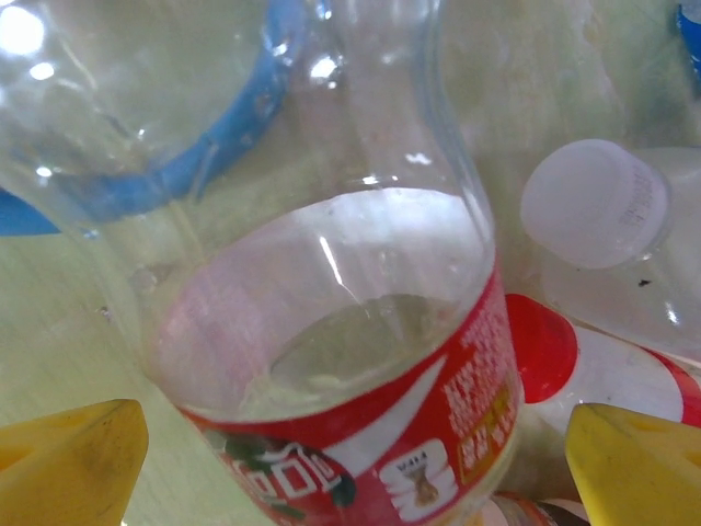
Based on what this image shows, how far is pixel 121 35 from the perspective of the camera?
0.275 ft

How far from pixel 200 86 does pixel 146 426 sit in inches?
2.98

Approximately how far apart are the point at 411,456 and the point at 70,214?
8.0 centimetres

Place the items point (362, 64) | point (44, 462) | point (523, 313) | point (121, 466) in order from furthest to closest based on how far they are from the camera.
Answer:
point (523, 313), point (362, 64), point (121, 466), point (44, 462)

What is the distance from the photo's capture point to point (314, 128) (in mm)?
106

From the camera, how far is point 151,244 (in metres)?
0.095

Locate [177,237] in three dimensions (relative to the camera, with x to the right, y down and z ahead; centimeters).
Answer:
(-3.9, -0.6, 9.7)

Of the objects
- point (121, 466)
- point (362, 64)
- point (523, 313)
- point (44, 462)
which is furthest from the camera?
point (523, 313)

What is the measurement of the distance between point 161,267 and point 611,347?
0.435 feet

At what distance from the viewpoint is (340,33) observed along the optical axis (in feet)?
0.338

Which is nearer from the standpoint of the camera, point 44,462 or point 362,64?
point 44,462

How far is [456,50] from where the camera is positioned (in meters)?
0.119

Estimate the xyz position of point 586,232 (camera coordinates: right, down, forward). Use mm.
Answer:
(56, -7, 101)

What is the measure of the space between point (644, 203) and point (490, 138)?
4.6 centimetres

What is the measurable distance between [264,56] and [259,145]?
0.019m

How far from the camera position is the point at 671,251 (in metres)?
0.107

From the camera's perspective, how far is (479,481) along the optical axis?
67mm

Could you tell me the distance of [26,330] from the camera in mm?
88

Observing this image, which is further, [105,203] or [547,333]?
[547,333]

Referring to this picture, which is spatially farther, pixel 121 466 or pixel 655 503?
pixel 121 466

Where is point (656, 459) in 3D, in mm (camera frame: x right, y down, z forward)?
(46, 30, 64)

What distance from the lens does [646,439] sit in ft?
0.225

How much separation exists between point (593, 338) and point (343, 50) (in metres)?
0.113
